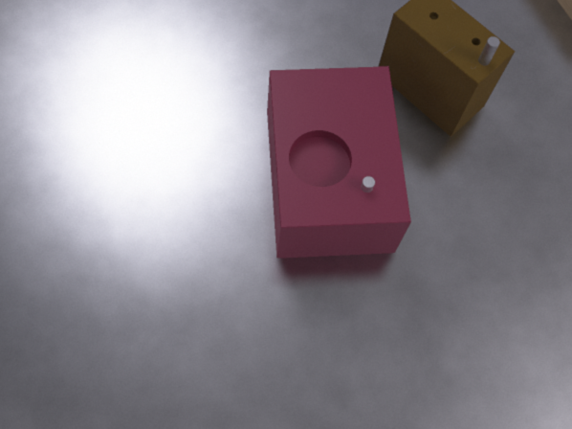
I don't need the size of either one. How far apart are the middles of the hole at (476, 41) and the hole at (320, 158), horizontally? Approximately 0.13 m.
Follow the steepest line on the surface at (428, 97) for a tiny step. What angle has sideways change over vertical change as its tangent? Approximately 0 degrees.
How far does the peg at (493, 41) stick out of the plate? Approximately 0.02 m.
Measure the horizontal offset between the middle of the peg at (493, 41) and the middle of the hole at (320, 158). Approximately 0.13 m.
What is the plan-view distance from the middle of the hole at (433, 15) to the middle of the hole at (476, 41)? Approximately 0.03 m.
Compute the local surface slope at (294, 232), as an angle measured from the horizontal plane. Approximately 90 degrees.
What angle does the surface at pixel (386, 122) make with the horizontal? Approximately 0 degrees.
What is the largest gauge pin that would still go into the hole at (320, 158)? Approximately 0.04 m.
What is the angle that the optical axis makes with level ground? Approximately 67 degrees.
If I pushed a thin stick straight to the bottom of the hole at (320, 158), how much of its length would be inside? Approximately 0.01 m.
